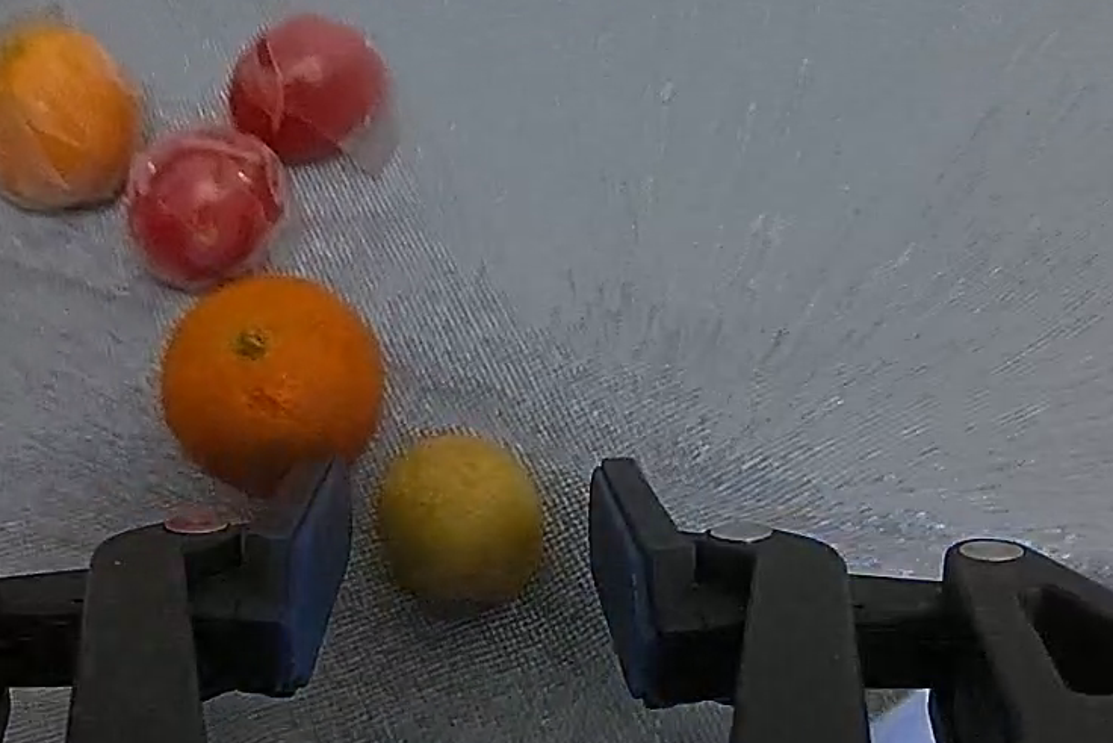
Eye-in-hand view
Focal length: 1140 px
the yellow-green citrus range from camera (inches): 6.7
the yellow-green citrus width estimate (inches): 1.0
